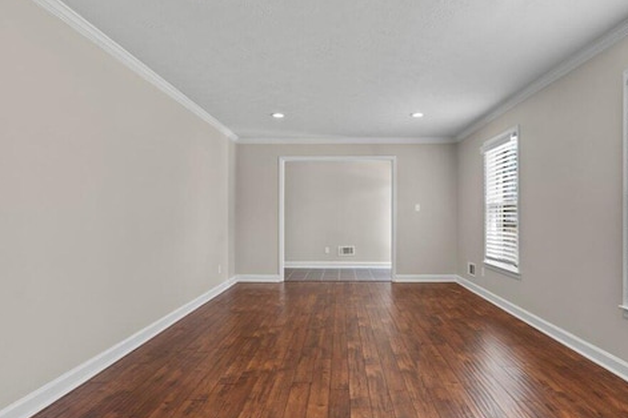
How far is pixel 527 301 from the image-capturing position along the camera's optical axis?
3.98m

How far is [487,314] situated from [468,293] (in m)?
1.20

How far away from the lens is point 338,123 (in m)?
5.44

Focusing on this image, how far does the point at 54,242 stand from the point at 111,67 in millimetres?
1454

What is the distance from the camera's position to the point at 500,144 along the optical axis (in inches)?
185

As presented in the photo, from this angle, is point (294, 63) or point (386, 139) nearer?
point (294, 63)

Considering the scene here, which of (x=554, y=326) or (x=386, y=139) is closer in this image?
(x=554, y=326)

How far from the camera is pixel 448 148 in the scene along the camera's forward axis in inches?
254

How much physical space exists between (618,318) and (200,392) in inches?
115

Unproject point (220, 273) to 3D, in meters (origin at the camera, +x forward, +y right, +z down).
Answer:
(5.82, -1.36, 0.95)

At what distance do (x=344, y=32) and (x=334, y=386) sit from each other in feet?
8.08

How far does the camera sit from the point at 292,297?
18.0 feet

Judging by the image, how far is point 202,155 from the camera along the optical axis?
506cm

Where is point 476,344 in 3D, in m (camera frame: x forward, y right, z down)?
(3.36, 1.45, 1.20)

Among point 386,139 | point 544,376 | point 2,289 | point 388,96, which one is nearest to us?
point 2,289

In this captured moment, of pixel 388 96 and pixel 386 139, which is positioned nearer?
pixel 388 96

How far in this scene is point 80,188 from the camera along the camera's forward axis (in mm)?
2748

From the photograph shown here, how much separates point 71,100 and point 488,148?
4.61m

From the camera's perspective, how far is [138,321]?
3502 mm

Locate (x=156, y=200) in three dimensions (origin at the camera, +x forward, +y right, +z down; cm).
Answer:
(381, -150, -9)

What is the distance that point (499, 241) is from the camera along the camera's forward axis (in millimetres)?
4840

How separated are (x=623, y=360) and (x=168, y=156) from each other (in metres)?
4.26

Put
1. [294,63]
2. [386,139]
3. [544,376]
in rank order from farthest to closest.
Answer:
[386,139], [294,63], [544,376]
